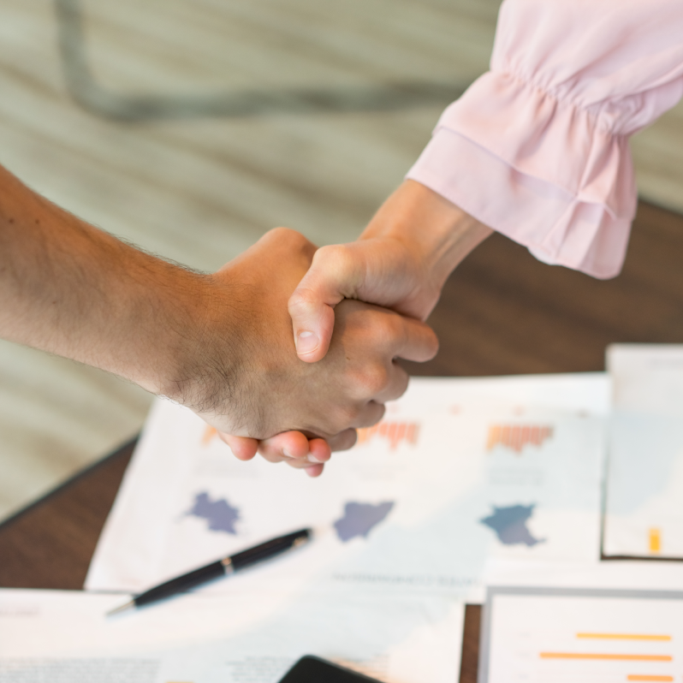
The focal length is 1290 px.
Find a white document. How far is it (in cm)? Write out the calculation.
Position in the image: (377, 494)
Endpoints: (103, 532), (599, 464)
Size in pixels = sqrt((599 - 103)^2 + (532 - 464)^2) = 501 px
True size ≈ 31.7 cm
Depth = focal length * true size / size in pixels = 1290 * 31.7 / 501 = 81.6 cm
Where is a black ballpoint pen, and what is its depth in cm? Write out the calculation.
Position in the image: (219, 569)
Endpoints: (108, 614), (310, 531)
Size in pixels = sqrt((310 - 108)^2 + (614 - 531)^2) = 218 px
True size ≈ 13.1 cm
Depth = focal length * true size / size in pixels = 1290 * 13.1 / 218 = 77.5 cm
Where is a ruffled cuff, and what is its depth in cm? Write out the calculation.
Position in the image: (535, 174)
Endpoints: (444, 114), (627, 234)
Size in pixels = sqrt((627 - 444)^2 + (234 - 114)^2) = 219 px
True size ≈ 13.2 cm
Depth = focal length * true size / size in pixels = 1290 * 13.2 / 219 = 77.8 cm
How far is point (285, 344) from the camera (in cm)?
77.1
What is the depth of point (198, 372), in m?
0.724
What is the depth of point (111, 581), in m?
0.782
